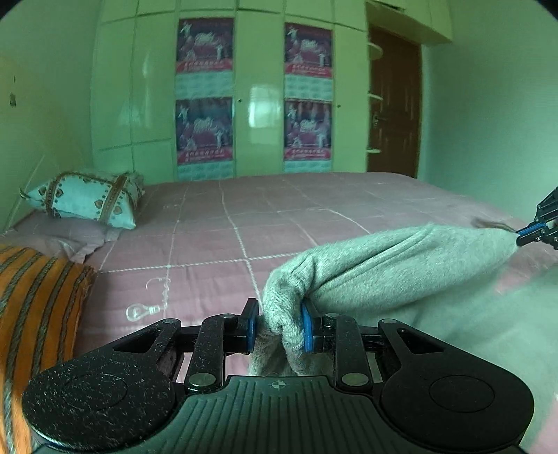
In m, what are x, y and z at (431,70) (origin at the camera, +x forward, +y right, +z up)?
(2.356, 1.971, 2.222)

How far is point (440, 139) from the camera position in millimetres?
2615

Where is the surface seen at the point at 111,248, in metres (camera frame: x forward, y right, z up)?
(0.513, -0.379, -0.010)

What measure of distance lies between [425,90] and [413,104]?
306 millimetres

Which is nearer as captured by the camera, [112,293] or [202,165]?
[112,293]

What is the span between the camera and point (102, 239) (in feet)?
1.755

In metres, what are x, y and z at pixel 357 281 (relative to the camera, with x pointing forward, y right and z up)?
(0.162, 0.052, -0.024)

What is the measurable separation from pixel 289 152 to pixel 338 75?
78.2 centimetres

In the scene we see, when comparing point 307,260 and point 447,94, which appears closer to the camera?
point 307,260

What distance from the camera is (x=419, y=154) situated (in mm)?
2960

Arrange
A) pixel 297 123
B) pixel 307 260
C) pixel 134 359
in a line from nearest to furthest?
1. pixel 134 359
2. pixel 307 260
3. pixel 297 123

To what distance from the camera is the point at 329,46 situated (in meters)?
1.598

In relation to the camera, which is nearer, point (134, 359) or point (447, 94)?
point (134, 359)

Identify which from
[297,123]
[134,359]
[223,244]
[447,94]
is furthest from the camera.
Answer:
[447,94]

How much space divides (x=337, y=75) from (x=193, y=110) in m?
1.143

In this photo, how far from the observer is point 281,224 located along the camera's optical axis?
2.175 feet

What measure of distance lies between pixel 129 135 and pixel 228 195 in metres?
1.111

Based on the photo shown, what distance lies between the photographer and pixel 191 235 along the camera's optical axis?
595mm

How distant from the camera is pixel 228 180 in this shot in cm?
119.9

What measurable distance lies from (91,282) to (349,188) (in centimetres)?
98.3

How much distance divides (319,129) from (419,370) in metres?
2.064

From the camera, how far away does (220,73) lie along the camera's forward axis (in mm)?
1478

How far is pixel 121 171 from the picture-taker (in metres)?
1.529
